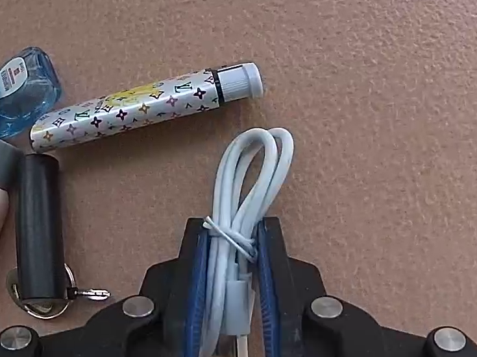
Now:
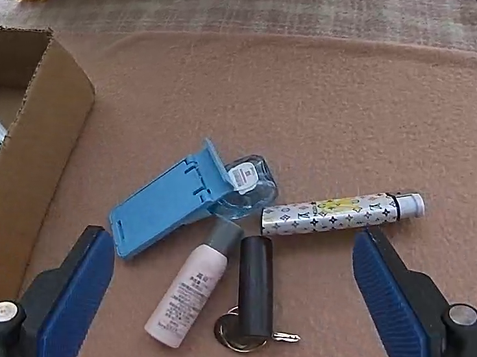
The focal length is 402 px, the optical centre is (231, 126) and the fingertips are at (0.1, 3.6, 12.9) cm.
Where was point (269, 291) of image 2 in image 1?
[55, 230]
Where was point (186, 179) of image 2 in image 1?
out of view
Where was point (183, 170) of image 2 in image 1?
out of view
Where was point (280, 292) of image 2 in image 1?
[78, 229]
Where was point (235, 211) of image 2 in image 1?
[11, 125]
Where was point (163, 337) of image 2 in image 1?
out of view
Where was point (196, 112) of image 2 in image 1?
out of view
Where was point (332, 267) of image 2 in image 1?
[141, 183]
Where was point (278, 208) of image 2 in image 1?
[57, 112]
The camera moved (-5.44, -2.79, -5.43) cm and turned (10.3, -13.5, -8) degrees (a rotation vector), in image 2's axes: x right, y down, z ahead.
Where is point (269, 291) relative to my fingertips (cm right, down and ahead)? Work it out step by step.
In image 1: (55, 230)
Lens distortion: too large to triangulate
Depth ~ 18.0 cm
Right of the camera ~ 1.8 cm
Down from the camera ~ 7.9 cm
Offset = (right, down, depth) - fingertips = (1.8, 7.9, 18.0) - (0.1, 3.6, 12.9) = (1.7, 4.3, 5.1) cm
Would the fingertips close on that exact spot? no
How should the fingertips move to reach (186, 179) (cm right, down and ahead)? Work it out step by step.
In image 1: out of view, so can't triangulate
Depth ~ 21.8 cm
Right of the camera = (x - centre x) * depth / focal length = (186 - 231) * 21.8 / 402 = -2.4 cm
Down from the camera = (y - centre y) * depth / focal length = (179 - 126) * 21.8 / 402 = 2.9 cm
Offset = (right, down, depth) - fingertips = (-2.4, 2.9, 21.8) - (0.1, 3.6, 12.9) = (-2.5, -0.7, 8.9) cm
Would the fingertips close on that exact spot? no
